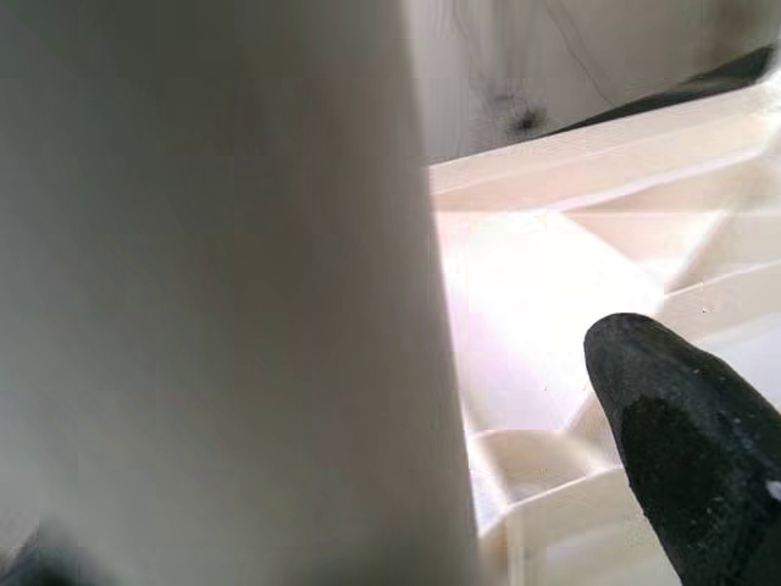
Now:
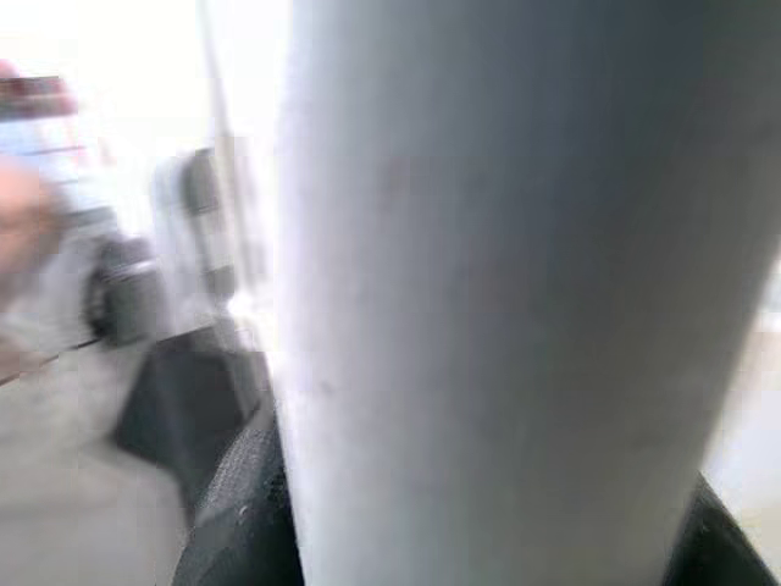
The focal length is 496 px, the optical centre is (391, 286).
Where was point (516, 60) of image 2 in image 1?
out of view
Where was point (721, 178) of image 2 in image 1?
out of view
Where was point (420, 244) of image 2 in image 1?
out of view
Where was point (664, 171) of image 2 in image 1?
out of view
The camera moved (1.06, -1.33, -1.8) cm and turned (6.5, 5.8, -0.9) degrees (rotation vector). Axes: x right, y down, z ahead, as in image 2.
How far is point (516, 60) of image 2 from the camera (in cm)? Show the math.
In image 1: out of view, so can't triangulate
Depth by eye ≈ 4.1 cm
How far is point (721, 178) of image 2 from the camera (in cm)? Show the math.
In image 1: out of view, so can't triangulate
Depth by eye ≈ 4.5 cm
